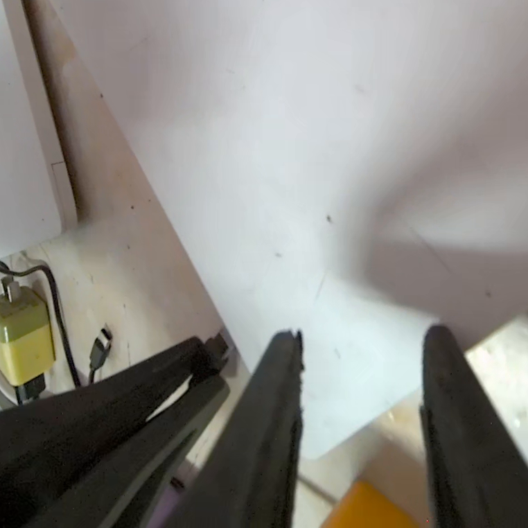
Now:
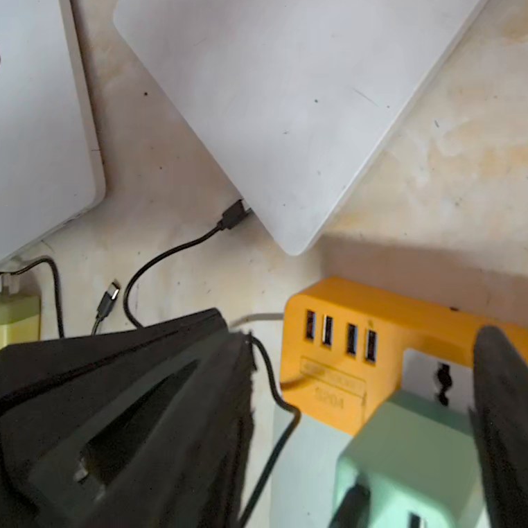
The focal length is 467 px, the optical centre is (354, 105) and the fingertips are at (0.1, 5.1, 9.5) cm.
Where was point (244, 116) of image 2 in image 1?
[214, 197]
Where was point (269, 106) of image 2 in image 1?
[248, 195]
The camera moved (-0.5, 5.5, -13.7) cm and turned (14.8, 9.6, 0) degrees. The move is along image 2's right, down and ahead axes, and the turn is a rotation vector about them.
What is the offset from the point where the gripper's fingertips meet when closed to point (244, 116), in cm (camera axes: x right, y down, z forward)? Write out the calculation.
Match in image 1: (214, 197)
Lens distortion: small
Without the rotation = (214, 197) rotated by (-14.8, -9.6, 0) degrees = (104, 345)
Disparity in y = 345 - 116 = 229 px
Pixels from centre = 345 - 105 = 240 px
Depth = (focal length * move down - pixels from centre * move ahead) / disparity = (467 * 5.5 - 240 * (-13.7)) / 229 = (2568.5 - (-3288)) / 229 = 5856.5 / 229 = 25.6 cm
Right of the camera = (x - centre x) * depth / focal length = (244 - 354) * 25.6 / 467 = -6.0 cm
Down from the camera = (y - centre y) * depth / focal length = (116 - 105) * 25.6 / 467 = 0.6 cm
From the fingertips = (right, down, depth) - fingertips = (-6.0, 0.6, 25.6) - (0.1, 5.1, 9.5) = (-6.1, -4.5, 16.1) cm
Between the fingers? no
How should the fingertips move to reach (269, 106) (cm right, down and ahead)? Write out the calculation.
Match in image 1: (248, 195)
Lens distortion: small
Without the rotation = (248, 195) rotated by (-14.8, -9.6, 0) degrees = (147, 340)
Disparity in y = 340 - 106 = 234 px
Pixels from centre = 340 - 105 = 235 px
Depth = (focal length * move down - pixels from centre * move ahead) / disparity = (467 * 5.5 - 235 * (-13.7)) / 234 = (2568.5 - (-3219.5)) / 234 = 5788 / 234 = 24.7 cm
Right of the camera = (x - centre x) * depth / focal length = (269 - 354) * 24.7 / 467 = -4.5 cm
Down from the camera = (y - centre y) * depth / focal length = (106 - 105) * 24.7 / 467 = 0.1 cm
From the fingertips = (right, down, depth) - fingertips = (-4.5, 0.1, 24.7) - (0.1, 5.1, 9.5) = (-4.6, -5.0, 15.2) cm
Between the fingers? no
